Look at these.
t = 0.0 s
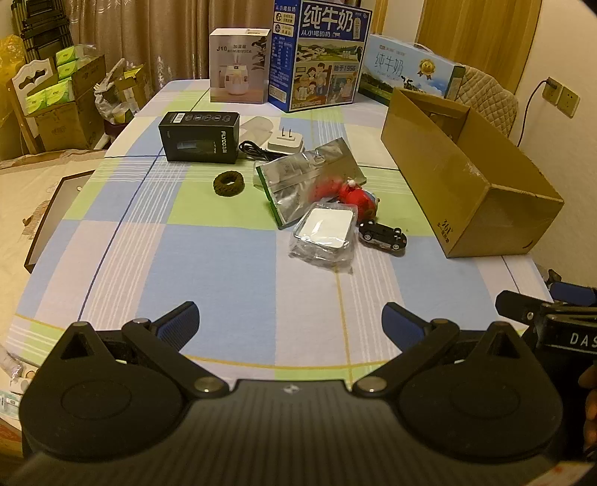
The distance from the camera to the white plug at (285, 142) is 46.3 cm.
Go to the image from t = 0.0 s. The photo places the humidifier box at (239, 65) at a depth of 55.4 cm.
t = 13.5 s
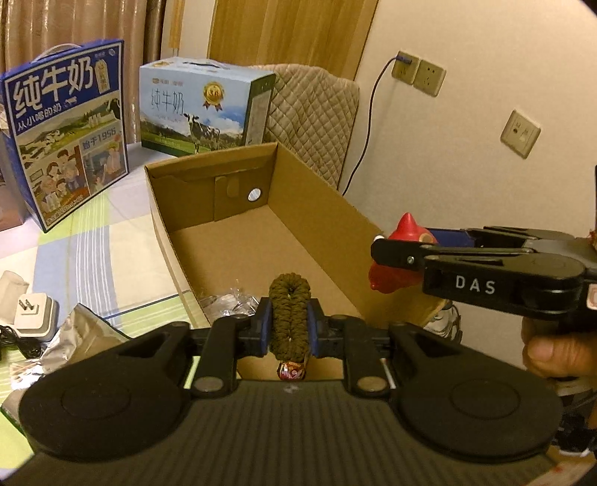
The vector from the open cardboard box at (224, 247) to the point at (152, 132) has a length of 35.5 cm.
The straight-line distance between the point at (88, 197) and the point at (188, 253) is 25.1 cm.
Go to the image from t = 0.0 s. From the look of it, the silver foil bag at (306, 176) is 36.5 cm from the camera.
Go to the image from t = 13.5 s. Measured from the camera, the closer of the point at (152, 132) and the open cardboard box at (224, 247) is the open cardboard box at (224, 247).
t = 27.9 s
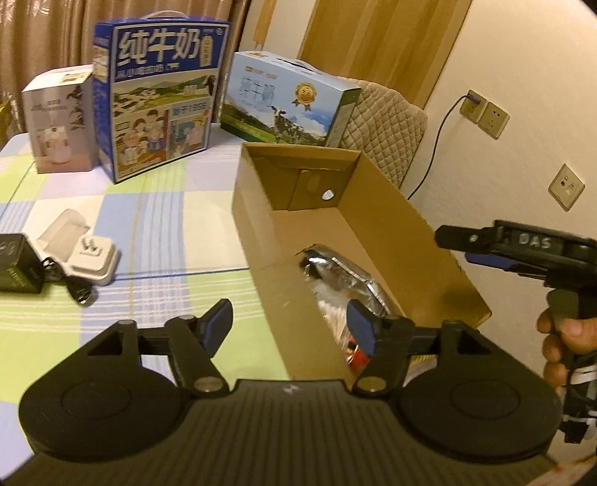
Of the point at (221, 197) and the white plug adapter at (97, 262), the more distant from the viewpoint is the point at (221, 197).
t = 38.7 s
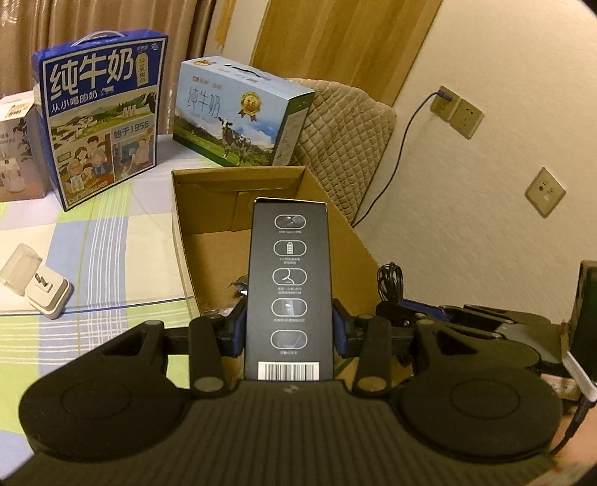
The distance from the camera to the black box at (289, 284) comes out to 13.4 cm.
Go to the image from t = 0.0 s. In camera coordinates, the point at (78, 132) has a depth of 89.5 cm.
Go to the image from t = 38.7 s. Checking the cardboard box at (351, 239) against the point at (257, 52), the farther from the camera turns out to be the point at (257, 52).
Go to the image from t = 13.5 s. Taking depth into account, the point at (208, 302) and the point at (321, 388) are 31.0 cm apart.
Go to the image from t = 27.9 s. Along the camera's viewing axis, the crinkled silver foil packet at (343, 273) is 35.9 cm out.
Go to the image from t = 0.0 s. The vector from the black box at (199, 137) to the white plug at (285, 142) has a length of 14.7 cm.
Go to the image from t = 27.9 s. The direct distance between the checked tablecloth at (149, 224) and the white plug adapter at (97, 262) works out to 11.6 cm.
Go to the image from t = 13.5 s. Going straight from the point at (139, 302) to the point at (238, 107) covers 36.5 cm.
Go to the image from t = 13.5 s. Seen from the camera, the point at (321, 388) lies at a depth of 5.9 cm.
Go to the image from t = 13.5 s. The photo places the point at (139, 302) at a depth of 32.4 cm.
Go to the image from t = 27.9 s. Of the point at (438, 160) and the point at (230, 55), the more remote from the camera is the point at (230, 55).
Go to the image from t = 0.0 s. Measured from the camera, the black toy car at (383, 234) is 34.4 cm away.
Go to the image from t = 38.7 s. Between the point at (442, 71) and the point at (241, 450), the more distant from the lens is the point at (442, 71).
